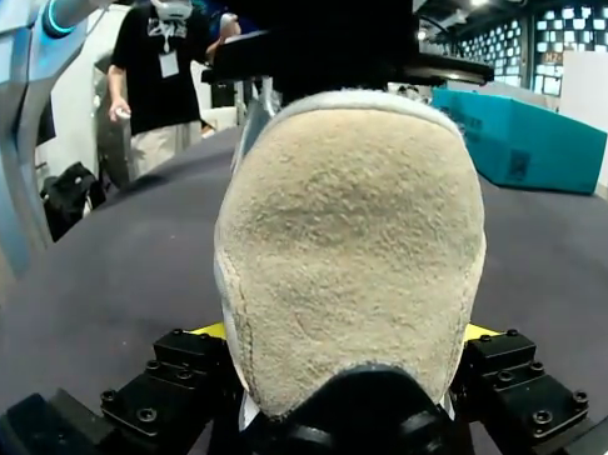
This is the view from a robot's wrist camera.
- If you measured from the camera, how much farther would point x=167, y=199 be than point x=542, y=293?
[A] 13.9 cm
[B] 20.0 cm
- B
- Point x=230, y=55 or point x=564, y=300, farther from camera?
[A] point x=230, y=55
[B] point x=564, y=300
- B
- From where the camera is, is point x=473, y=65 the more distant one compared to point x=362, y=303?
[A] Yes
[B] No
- A
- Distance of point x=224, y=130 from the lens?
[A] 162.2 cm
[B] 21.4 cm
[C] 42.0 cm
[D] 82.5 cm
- D
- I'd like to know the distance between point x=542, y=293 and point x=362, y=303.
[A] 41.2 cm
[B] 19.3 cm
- B
